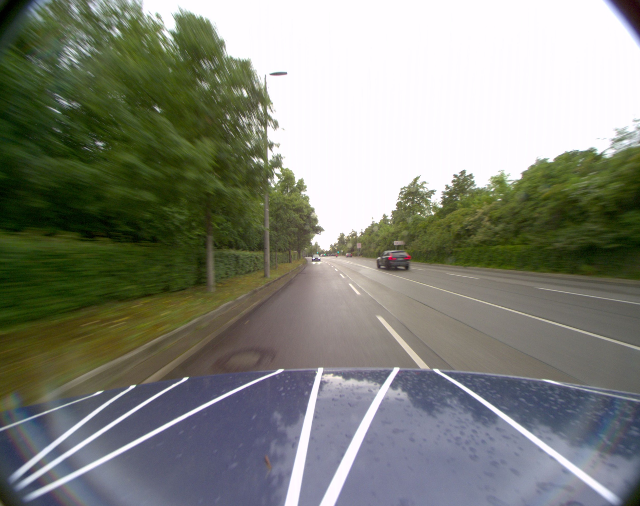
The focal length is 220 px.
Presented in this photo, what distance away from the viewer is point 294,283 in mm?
13256

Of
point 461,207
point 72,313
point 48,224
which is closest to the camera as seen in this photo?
point 72,313

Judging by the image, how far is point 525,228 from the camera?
49.6 feet

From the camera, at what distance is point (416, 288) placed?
32.2 ft

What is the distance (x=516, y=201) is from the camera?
46.0ft

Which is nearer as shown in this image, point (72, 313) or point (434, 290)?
point (72, 313)

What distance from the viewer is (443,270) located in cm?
1703

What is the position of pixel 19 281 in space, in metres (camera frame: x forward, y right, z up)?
(3.08, -4.14, -0.36)

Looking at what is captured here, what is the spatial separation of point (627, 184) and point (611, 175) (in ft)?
8.82

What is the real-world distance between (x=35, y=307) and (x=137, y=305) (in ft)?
6.46

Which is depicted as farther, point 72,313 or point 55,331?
point 72,313

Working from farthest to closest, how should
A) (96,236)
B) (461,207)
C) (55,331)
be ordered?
(461,207) > (96,236) > (55,331)

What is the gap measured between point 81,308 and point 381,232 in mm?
54144

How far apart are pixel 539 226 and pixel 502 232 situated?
252 cm

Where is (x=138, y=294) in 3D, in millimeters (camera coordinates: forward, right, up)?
(5137, -4175, -879)

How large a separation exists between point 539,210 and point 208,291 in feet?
58.3

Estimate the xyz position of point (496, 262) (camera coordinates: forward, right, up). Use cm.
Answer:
(1518, 1181, -43)

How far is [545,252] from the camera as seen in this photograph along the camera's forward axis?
38.8 feet

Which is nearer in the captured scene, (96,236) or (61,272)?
(61,272)

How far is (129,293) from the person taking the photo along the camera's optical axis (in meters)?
4.82

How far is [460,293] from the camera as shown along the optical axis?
27.8ft

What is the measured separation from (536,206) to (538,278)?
5937 millimetres

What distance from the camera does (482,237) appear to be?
16.7 meters
